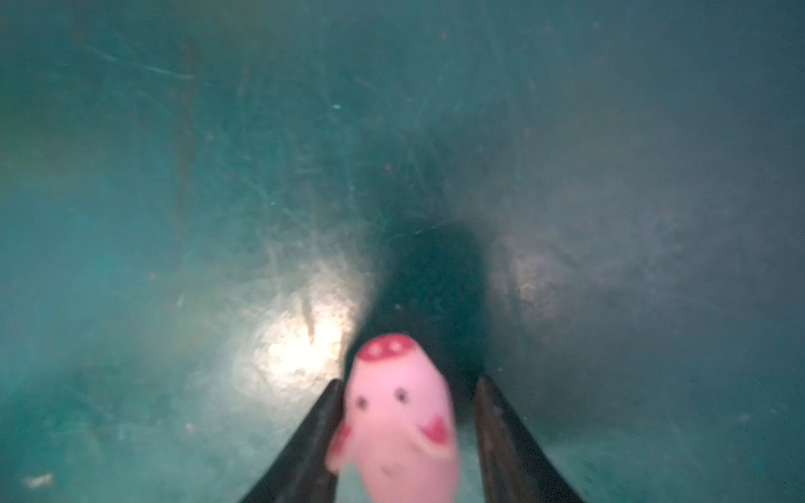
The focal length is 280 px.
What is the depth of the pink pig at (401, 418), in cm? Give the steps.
Real size ≈ 3.1 cm
Edge pixels: (344, 418), (454, 418)
Size in pixels = 454 - 344 = 110 px
Distance = focal length * real size / size in pixels = 280 * 3.1 / 110 = 7.9 cm
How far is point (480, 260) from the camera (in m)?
0.09
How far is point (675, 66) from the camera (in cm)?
7.3
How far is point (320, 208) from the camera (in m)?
0.09
